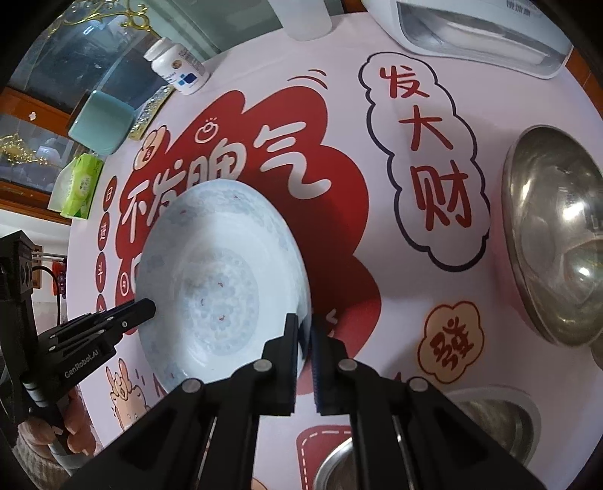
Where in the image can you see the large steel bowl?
[558,260]

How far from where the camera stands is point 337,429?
13.8 centimetres

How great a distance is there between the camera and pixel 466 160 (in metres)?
0.128

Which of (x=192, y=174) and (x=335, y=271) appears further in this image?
(x=192, y=174)

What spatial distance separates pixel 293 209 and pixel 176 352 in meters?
0.155

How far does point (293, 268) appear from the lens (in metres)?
0.126

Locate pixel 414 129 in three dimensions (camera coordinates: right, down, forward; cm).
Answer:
(8.7, -10.1, 14.3)

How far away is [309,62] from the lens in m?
0.182

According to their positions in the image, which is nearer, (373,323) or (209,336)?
(373,323)

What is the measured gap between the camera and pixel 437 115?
137mm

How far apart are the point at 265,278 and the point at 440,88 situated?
22.3cm

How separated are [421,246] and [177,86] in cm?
35.3

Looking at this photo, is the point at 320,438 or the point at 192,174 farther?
the point at 192,174

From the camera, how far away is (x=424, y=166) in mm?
139

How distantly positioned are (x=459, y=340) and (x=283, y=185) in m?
0.171

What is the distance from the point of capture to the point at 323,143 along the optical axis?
6.52 inches

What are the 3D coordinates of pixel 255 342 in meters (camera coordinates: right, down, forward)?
(-0.032, 0.056, 0.148)

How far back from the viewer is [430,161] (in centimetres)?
13.8
